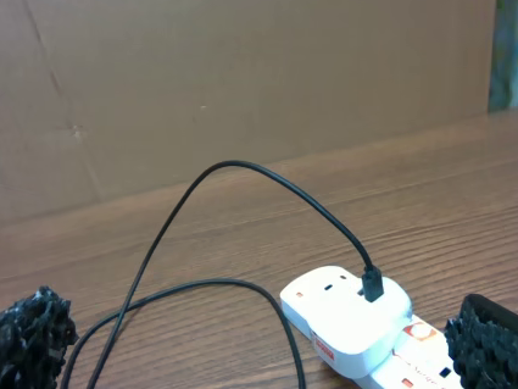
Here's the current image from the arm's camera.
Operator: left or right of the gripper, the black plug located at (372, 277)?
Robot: right
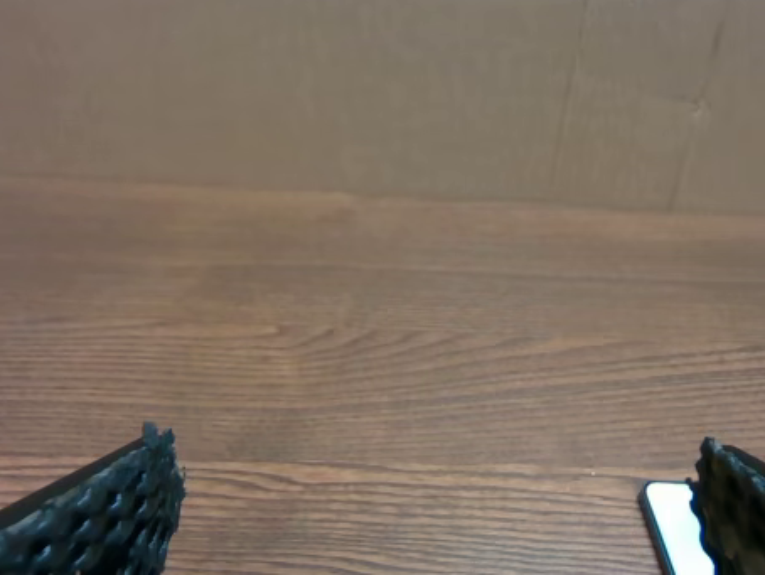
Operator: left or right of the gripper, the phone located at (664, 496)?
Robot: right
